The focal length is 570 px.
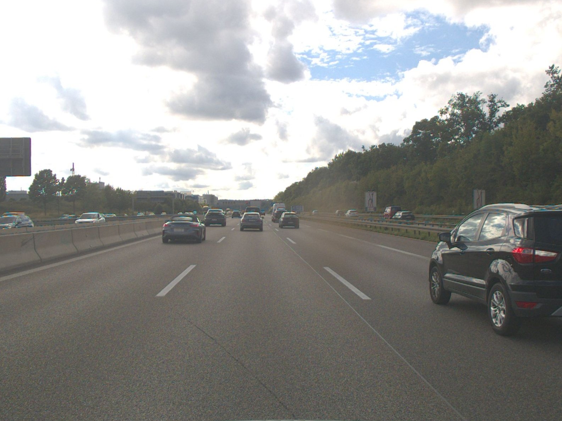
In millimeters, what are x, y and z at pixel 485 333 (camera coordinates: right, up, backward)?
(2624, -1511, -7425)

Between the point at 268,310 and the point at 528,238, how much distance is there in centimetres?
391

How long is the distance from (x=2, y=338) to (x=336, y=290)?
20.9 feet

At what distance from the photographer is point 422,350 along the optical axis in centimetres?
646

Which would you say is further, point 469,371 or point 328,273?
point 328,273

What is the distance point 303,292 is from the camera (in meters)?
11.1

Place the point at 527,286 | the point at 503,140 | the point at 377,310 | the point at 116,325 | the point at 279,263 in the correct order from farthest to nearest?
the point at 503,140 > the point at 279,263 > the point at 377,310 > the point at 116,325 > the point at 527,286

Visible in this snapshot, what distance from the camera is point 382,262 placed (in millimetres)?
17812

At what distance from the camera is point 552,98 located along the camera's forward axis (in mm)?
63722

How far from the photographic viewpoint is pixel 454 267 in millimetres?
9195

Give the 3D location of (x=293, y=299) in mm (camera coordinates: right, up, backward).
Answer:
(224, -1496, -10089)

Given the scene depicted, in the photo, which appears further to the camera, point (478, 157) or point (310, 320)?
point (478, 157)

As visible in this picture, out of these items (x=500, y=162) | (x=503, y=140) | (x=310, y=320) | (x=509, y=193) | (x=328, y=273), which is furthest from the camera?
(x=503, y=140)

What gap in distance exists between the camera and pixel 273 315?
8451mm

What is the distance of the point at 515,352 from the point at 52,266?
1252cm

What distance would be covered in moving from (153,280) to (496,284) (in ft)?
24.6

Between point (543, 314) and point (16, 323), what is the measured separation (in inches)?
259

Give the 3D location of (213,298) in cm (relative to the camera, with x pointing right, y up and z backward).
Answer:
(-119, -148, -1012)

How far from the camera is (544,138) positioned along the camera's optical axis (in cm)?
5766

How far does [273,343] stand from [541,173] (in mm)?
51521

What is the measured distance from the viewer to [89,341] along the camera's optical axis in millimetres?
6666

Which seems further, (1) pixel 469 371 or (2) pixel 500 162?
(2) pixel 500 162

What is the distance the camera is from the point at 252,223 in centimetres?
4278
